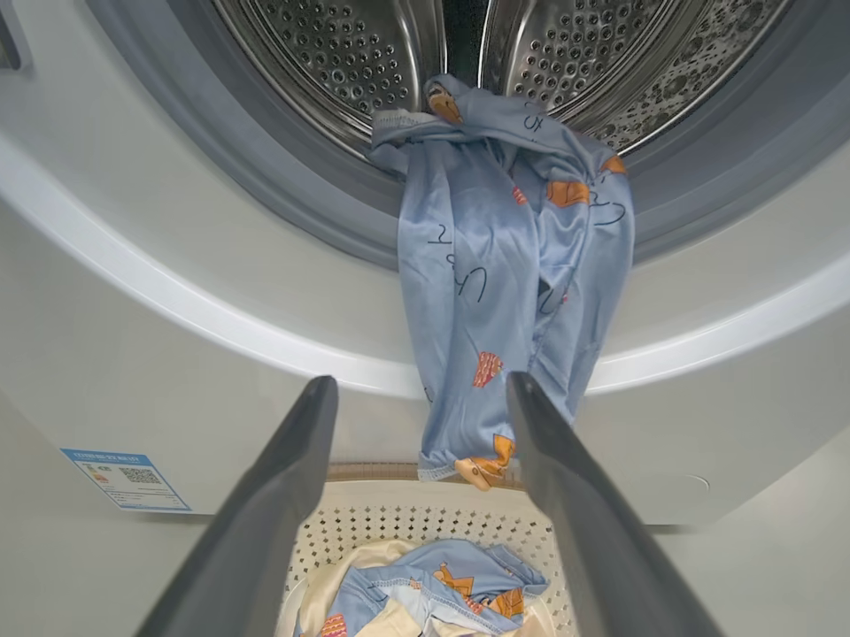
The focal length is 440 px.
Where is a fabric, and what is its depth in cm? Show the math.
Position in the image: (517, 209)
Endpoints: (403, 291), (631, 256)
Size in the image = sqrt((631 - 403)^2 + (291 - 256)^2) = 231 px
Physical size: about 11.3 cm
Distance from the camera = focal length * physical size / size in the image = 440 * 11.3 / 231 = 21.5 cm
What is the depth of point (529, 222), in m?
0.215
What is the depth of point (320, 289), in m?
0.233
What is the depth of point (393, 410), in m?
0.280
